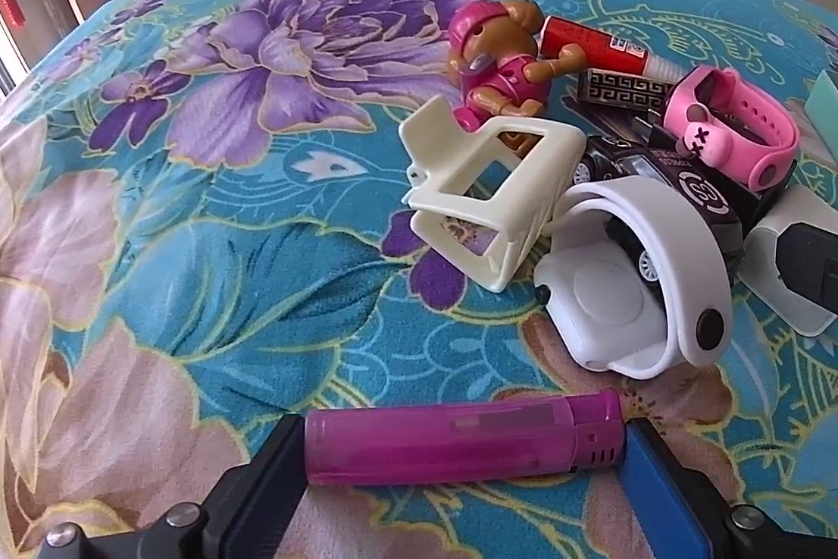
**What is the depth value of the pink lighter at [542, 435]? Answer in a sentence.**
The z-distance from the camera to the pink lighter at [542, 435] is 4 in.

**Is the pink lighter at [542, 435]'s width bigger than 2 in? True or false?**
False

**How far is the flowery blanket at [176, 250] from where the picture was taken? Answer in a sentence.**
Along the camera's viewing axis, the flowery blanket at [176, 250] is 6 in out.

